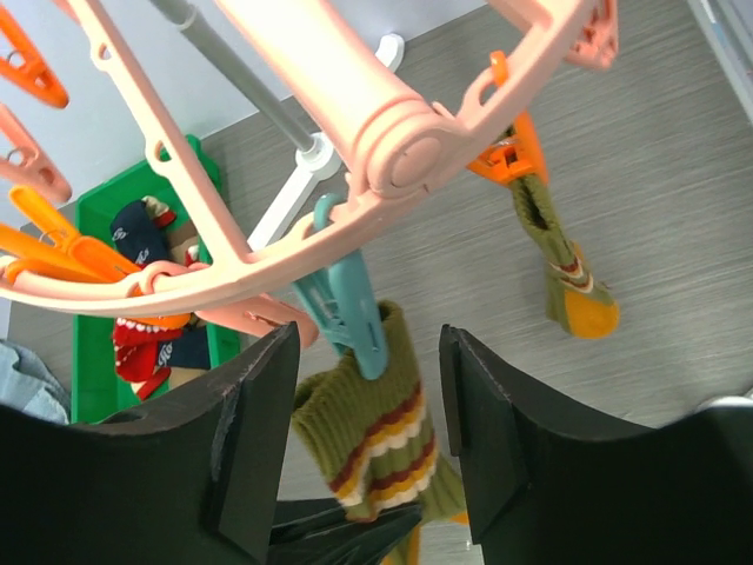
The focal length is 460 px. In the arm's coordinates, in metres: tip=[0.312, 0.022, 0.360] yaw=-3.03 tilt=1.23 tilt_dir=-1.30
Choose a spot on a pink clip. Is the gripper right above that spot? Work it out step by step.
Pink clip: pixel (35, 171)
Going straight down, the gripper lands at: (517, 405)
Gap right in the image ≈ -0.179 m
Gap up in the image ≈ 0.093 m
Image right, in the arm's axes = (cos(yaw), sin(yaw)) = (cos(-3.03), sin(-3.03)) = (-0.994, -0.111)
Image up, in the arm's axes = (-sin(yaw), cos(yaw)) = (0.111, -0.994)
Move = gap right · image right + gap up · image up = -0.179 · (-0.994, -0.111) + 0.093 · (0.111, -0.994) = (0.188, -0.073) m
Target = tip + move = (0.312, 0.022) + (0.188, -0.073) = (0.500, -0.051) m
Distance to move = √(0.188² + (-0.073)²) = 0.202 m
Lined up (within 0.02 m)? 0.202 ≥ 0.02, so no
